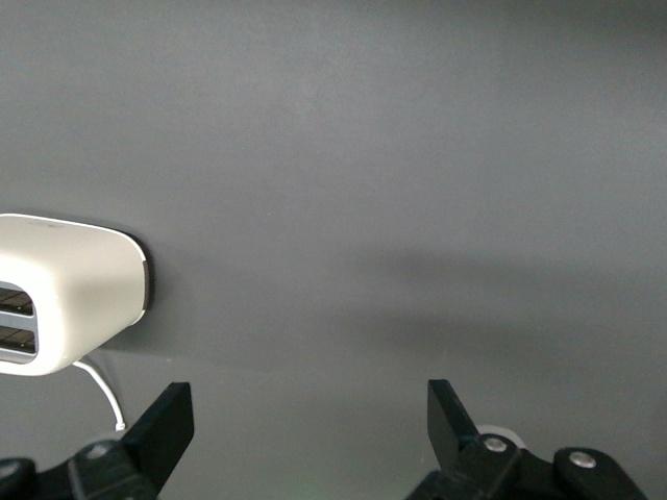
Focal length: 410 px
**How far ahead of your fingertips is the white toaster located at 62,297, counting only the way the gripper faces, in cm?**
22.8 centimetres

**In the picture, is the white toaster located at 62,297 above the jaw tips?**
Yes

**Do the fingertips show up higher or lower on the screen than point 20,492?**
Higher

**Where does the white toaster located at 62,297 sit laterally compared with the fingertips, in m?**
Left by 0.259 metres

